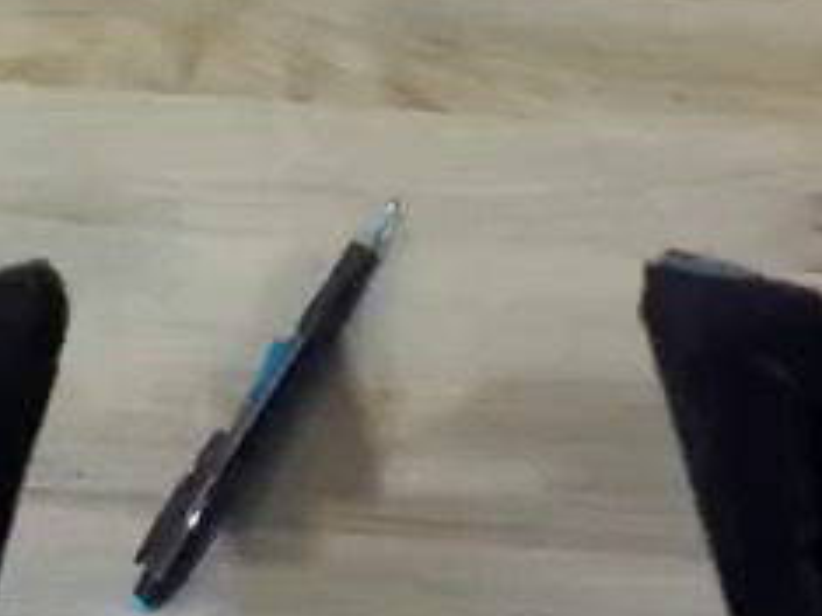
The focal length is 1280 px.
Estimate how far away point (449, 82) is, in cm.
42.2
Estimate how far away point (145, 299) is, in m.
0.41
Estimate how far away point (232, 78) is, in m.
0.42
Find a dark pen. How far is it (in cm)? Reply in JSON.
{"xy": [225, 474], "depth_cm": 38.9}
